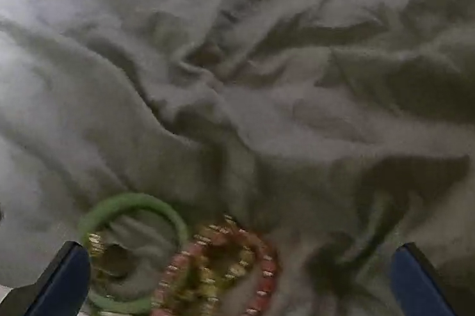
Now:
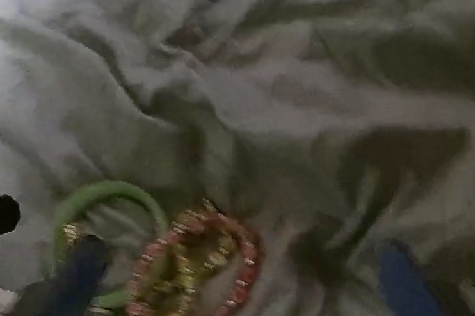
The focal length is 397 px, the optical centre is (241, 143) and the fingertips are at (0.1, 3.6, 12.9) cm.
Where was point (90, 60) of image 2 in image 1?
[111, 73]
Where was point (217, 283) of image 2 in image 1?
[238, 292]
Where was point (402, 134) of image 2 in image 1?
[410, 161]
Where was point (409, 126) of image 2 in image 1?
[417, 154]
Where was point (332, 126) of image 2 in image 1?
[348, 152]
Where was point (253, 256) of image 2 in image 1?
[271, 269]
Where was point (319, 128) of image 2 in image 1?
[336, 153]
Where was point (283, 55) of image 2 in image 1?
[301, 79]
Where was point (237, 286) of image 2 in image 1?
[257, 296]
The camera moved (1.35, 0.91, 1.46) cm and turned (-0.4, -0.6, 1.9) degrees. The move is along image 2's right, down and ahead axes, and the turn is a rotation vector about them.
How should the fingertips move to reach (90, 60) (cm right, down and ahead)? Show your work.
Match in image 1: (111, 73)
Lens distortion: too large to triangulate
Depth ≈ 25.7 cm
Right of the camera ≈ -10.5 cm
Down from the camera ≈ -5.7 cm
Offset = (right, down, depth) - fingertips = (-10.5, -5.7, 25.7) - (0.1, 3.6, 12.9) = (-10.6, -9.3, 12.8) cm
Between the fingers? no
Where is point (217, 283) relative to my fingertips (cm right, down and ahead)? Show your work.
Match in image 1: (238, 292)
Lens distortion: small
Without the rotation = (238, 292) rotated by (0.4, 0.6, -1.9) degrees = (247, 289)
Disparity in x = 247 - 217 = 30 px
Pixels from centre = 247 - 241 = 6 px
Depth = (focal length × move right - pixels from centre × move ahead) / disparity = (397 × 1.35 - 6 × 1.46) / 30 = (535.95 - 8.76) / 30 = 527.19 / 30 = 17.6 cm
Right of the camera ≈ -1.1 cm
Down from the camera ≈ 6.5 cm
Offset = (right, down, depth) - fingertips = (-1.1, 6.5, 17.6) - (0.1, 3.6, 12.9) = (-1.2, 2.9, 4.7) cm
Between the fingers? no
